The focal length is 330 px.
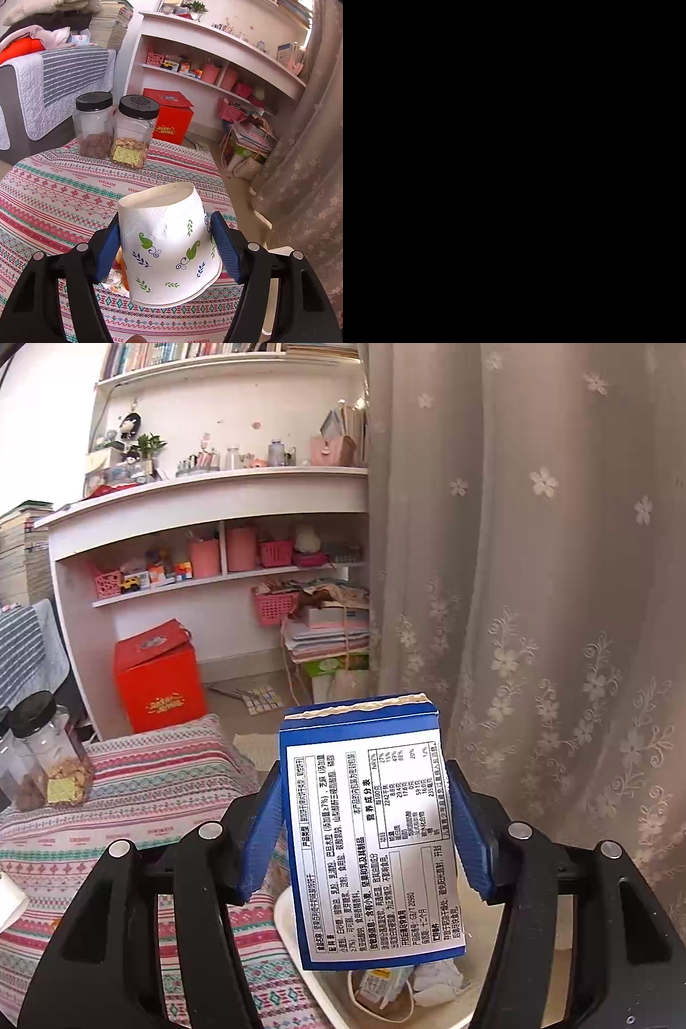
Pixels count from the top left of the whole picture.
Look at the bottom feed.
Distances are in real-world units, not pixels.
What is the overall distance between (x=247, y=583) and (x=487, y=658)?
998 millimetres

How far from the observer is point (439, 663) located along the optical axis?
0.643 metres

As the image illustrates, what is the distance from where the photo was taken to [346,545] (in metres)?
1.044

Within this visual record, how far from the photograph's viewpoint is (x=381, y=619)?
779 mm

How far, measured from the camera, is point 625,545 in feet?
0.790

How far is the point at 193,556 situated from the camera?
926 mm

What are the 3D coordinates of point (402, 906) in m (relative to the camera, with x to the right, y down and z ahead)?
(0.018, 0.071, 0.086)

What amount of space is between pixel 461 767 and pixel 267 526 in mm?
963

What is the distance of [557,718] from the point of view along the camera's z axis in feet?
1.277

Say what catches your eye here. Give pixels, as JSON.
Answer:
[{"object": "wrapper", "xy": [380, 984]}, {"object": "white trash bin", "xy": [315, 981]}, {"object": "lace curtain", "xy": [605, 660]}]

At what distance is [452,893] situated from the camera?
86mm

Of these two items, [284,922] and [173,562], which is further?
[173,562]

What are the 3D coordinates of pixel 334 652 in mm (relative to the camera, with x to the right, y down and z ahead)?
(-25, -95, 923)

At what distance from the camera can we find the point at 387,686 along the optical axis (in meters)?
0.724

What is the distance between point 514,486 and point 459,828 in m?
0.395

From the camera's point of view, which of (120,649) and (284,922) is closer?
(284,922)

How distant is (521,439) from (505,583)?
0.196 metres

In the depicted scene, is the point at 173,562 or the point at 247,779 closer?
the point at 247,779
